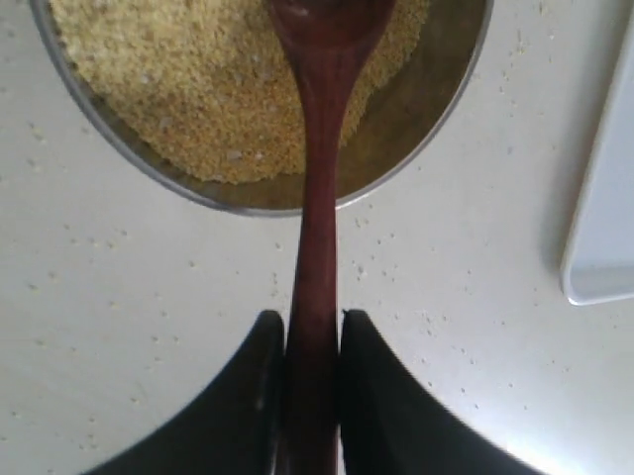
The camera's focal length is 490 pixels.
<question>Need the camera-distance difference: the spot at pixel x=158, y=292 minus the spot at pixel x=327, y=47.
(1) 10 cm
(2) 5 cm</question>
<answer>1</answer>
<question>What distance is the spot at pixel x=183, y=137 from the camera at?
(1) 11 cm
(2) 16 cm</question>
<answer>2</answer>
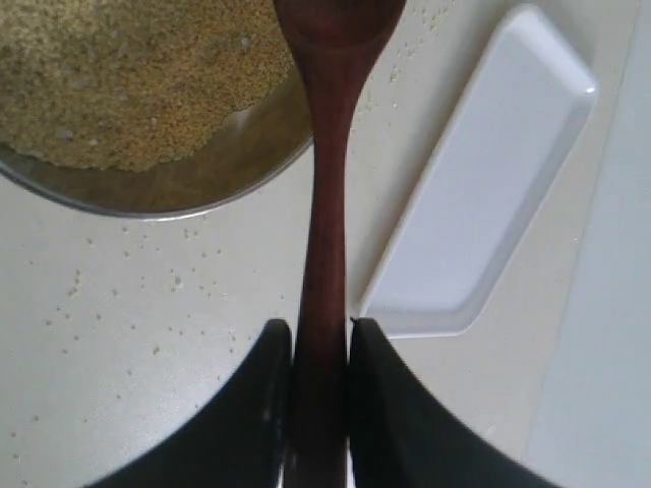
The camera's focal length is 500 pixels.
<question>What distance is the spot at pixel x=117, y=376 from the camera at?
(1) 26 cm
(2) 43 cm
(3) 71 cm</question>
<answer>1</answer>
